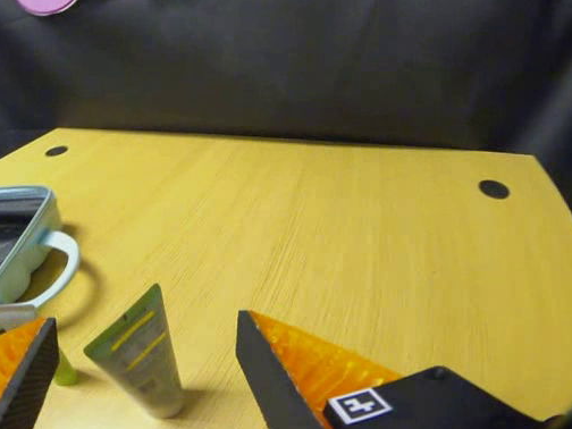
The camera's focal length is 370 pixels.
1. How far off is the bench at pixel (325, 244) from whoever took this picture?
~43.3 centimeters.
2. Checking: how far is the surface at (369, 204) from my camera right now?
~49.8 centimeters.
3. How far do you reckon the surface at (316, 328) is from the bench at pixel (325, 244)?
~13.0 centimeters.
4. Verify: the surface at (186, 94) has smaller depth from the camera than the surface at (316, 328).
No.
